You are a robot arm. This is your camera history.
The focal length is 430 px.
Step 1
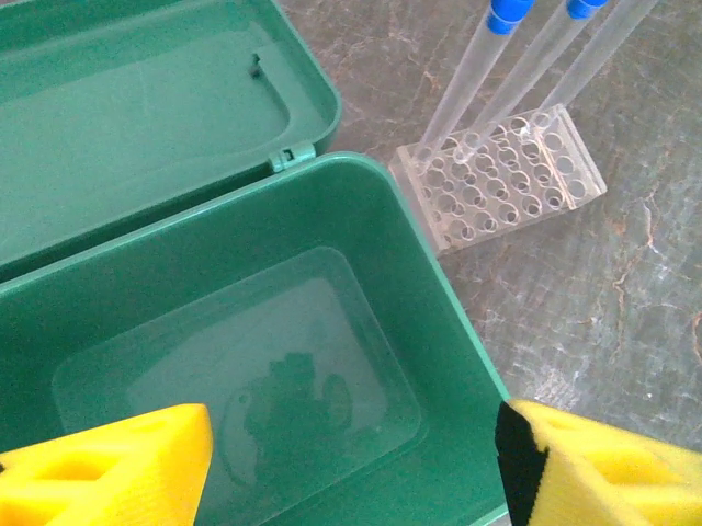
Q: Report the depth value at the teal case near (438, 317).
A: roughly 19.3 cm
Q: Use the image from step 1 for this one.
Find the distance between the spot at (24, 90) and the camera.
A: roughly 24.0 cm
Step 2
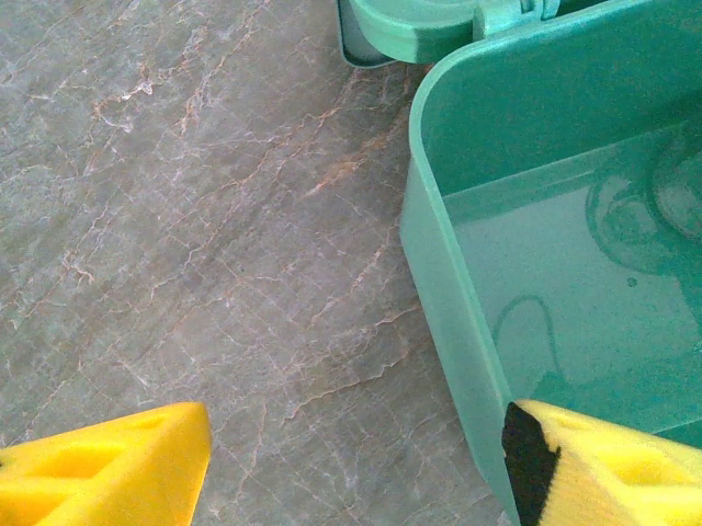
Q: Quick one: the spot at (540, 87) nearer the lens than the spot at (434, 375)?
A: yep
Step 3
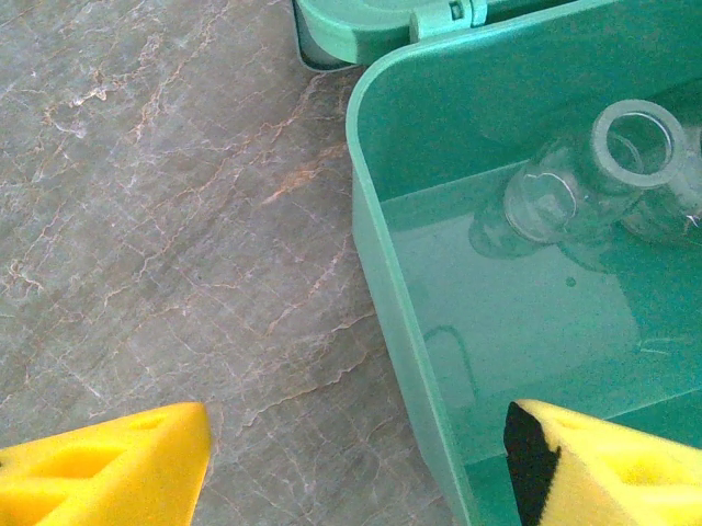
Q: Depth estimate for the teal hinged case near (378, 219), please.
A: roughly 10.7 cm
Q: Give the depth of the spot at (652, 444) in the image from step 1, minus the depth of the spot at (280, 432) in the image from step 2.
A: -15.0 cm
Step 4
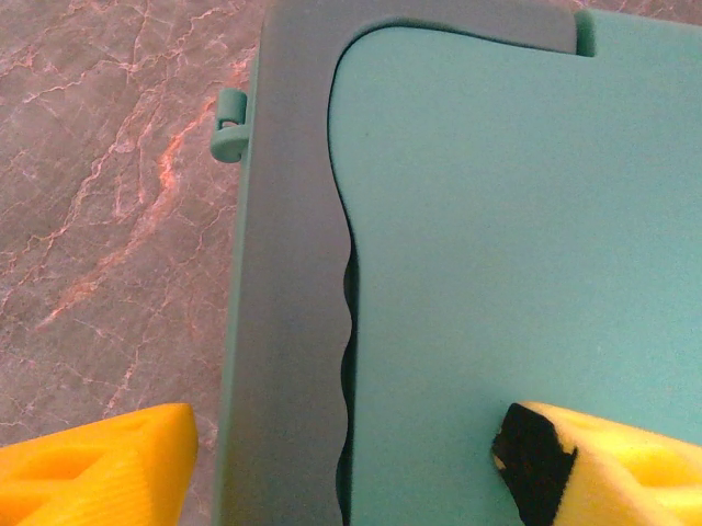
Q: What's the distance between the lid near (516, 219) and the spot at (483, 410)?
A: roughly 4.2 cm
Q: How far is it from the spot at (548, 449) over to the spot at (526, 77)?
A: roughly 8.1 cm
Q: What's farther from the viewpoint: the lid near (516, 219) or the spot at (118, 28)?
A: the spot at (118, 28)
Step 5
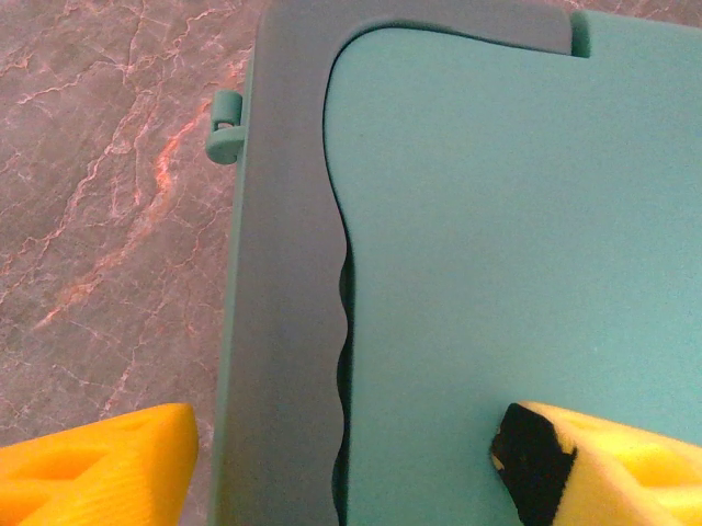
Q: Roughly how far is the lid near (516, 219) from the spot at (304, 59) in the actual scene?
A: roughly 5.7 cm
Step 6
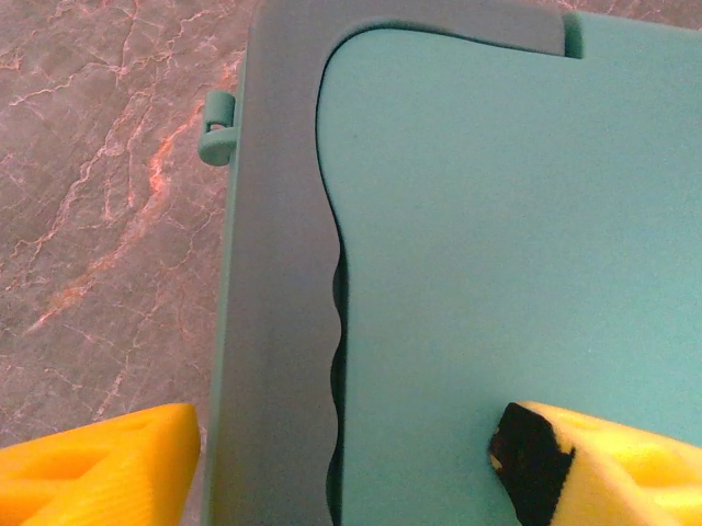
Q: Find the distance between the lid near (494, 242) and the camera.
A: roughly 9.4 cm
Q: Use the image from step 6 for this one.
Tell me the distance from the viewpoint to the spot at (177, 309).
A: roughly 22.6 cm
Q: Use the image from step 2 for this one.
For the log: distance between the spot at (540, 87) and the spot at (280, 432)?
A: roughly 19.1 cm
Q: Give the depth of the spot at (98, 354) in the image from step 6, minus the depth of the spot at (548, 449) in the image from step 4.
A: 13.9 cm
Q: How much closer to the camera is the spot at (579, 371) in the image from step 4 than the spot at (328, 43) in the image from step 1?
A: 24.9 cm
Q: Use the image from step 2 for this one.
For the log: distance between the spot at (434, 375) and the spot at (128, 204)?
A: roughly 19.0 cm
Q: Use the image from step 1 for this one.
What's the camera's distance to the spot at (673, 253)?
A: roughly 33.6 cm
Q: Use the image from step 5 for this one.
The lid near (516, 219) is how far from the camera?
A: roughly 9.4 cm
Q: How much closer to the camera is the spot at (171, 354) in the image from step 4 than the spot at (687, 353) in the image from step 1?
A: 9.4 cm
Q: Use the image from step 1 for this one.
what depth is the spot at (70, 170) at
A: roughly 21.9 cm
